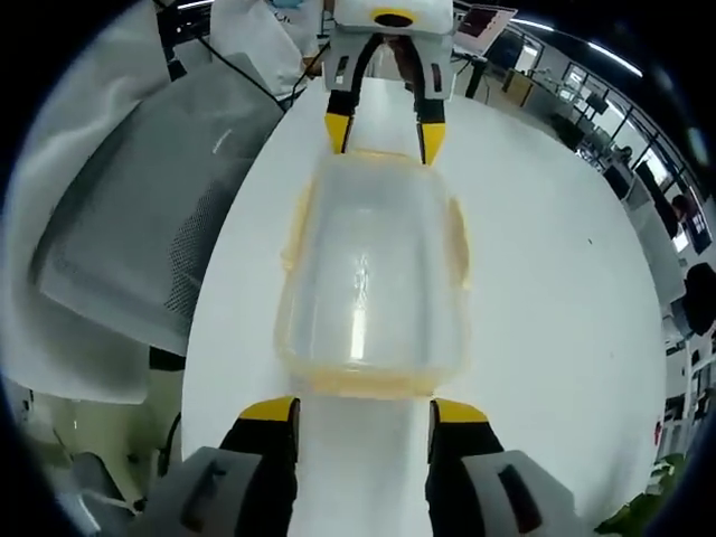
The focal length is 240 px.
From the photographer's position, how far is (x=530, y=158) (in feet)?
1.181

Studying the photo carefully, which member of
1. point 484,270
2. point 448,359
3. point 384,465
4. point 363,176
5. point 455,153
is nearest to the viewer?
point 384,465

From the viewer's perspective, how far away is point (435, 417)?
8.6cm

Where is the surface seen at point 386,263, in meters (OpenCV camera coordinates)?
(0.026, -0.020, 0.221)

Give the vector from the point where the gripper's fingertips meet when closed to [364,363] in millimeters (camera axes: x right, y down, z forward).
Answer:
(-7, 8, 56)

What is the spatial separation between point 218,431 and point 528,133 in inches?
33.97

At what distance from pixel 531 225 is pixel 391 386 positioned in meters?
0.297

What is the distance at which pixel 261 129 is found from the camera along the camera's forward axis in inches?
12.08

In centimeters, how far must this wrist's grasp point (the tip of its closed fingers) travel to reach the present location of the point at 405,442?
8.3

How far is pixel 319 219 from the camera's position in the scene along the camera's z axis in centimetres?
23.6

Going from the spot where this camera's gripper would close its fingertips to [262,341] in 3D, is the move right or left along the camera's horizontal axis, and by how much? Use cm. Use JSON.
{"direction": "left", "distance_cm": 9.3}

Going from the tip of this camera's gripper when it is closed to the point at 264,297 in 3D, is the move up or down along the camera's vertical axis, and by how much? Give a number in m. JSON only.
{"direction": "up", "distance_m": 0.045}

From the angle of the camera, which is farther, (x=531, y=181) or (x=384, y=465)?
(x=531, y=181)

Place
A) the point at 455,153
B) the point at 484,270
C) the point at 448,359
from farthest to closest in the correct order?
the point at 455,153, the point at 484,270, the point at 448,359

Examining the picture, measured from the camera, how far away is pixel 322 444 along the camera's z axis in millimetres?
153

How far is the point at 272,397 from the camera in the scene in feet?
0.543

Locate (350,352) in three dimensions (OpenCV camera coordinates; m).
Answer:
(-0.007, 0.055, 0.186)

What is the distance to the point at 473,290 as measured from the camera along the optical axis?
217 mm

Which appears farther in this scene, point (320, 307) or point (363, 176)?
point (363, 176)

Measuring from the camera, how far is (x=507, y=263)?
0.235m

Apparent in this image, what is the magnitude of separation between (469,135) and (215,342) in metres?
0.509

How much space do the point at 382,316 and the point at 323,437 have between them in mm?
114

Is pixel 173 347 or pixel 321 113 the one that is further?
pixel 321 113

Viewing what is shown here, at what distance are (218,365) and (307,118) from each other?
0.397m

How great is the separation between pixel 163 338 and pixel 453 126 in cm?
54.7

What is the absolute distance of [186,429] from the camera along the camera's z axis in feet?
0.461

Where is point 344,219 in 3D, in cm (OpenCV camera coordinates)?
(-1.6, -6.8, 23.8)
